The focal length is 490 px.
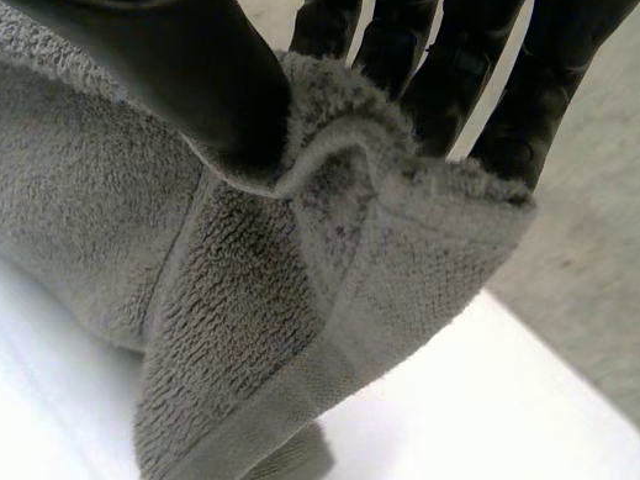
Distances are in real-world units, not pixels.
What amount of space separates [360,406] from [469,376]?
6.67 inches

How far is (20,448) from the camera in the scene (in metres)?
0.28

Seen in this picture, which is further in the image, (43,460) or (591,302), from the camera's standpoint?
(591,302)

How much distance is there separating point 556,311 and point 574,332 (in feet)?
0.11

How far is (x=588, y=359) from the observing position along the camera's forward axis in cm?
63.5

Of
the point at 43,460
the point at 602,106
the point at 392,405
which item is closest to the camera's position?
the point at 43,460

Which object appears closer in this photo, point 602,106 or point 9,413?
point 9,413

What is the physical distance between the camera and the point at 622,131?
55.2cm

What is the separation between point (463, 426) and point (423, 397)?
48 millimetres

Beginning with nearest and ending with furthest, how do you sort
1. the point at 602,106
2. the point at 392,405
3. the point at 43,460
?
the point at 43,460
the point at 392,405
the point at 602,106

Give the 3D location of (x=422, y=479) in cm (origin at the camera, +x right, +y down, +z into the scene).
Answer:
(8.3, 19.3, 39.6)

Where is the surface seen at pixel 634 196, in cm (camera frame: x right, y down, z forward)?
(37.7, -5.1, 56.0)

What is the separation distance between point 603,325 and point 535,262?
0.11 metres

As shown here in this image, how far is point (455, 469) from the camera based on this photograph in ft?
1.38

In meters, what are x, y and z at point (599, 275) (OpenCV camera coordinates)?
(0.357, 0.046, 0.603)

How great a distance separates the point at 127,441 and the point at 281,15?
68.9 cm

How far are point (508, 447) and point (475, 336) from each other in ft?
0.47

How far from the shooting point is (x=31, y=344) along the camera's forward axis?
12.66 inches

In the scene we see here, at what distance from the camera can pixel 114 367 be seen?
33.6cm

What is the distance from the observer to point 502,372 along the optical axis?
56.8cm

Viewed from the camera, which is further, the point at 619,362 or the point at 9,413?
the point at 619,362

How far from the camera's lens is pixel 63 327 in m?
0.34

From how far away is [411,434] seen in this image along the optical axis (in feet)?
1.39
